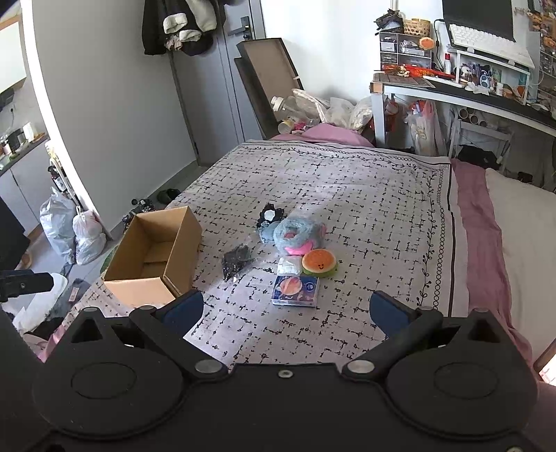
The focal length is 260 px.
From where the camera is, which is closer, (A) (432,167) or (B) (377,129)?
(A) (432,167)

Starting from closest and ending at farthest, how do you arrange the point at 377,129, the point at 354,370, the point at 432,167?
the point at 354,370 < the point at 432,167 < the point at 377,129

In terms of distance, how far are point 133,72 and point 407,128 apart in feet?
5.350

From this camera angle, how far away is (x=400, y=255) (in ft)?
1.533

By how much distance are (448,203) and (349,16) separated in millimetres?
990

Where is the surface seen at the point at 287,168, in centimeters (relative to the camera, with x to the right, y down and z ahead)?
(0.7, -18.5, 78.0)

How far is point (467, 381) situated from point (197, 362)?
2.63 inches

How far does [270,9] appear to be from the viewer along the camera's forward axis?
3.264 feet

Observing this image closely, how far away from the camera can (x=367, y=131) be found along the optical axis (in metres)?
1.022

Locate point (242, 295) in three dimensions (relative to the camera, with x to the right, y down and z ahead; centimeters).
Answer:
(-7.8, 11.9, 45.9)

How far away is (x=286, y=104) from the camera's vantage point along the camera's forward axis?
104.5 centimetres

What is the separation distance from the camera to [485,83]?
0.695 m

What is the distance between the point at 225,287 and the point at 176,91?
5.617ft

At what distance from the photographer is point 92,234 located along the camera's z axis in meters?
1.272

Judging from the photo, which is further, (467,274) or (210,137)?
(210,137)

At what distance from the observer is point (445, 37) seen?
728 mm

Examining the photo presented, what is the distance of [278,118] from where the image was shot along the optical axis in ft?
3.558

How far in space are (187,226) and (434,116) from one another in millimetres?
1057

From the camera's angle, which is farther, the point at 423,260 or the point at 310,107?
the point at 310,107

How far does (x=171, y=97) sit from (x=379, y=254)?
1.788 m

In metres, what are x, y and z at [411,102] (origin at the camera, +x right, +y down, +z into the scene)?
(0.587, -0.592, 1.001)

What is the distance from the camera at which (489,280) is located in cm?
36.1

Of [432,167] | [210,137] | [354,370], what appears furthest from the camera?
[210,137]
